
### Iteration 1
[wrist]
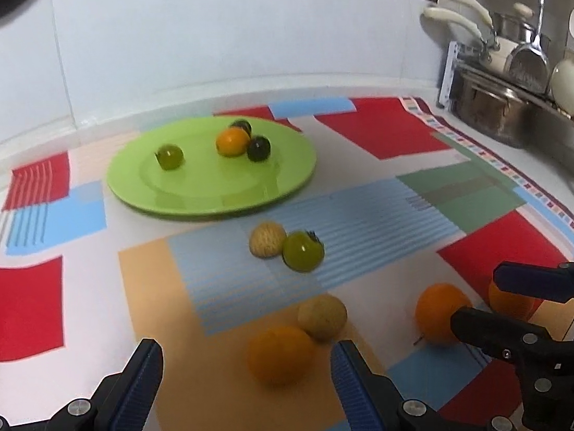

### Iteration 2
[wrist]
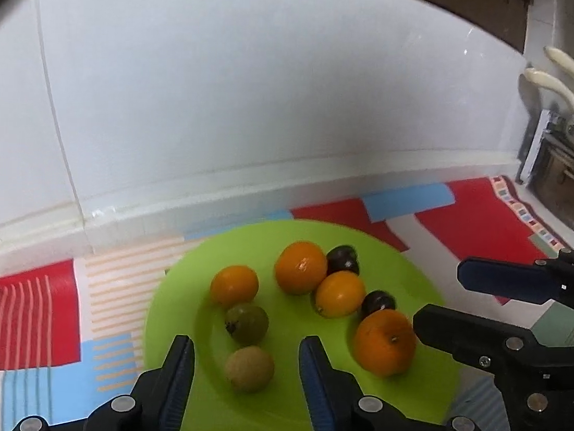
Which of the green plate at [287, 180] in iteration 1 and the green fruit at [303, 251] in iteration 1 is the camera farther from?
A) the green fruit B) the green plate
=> B
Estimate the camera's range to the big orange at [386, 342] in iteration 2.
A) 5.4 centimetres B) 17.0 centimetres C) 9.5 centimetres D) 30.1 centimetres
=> B
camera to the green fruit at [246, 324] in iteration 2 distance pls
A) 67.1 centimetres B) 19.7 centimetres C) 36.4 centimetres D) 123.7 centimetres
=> B
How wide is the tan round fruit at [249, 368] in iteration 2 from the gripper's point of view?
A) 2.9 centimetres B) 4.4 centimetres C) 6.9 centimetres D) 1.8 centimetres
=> A
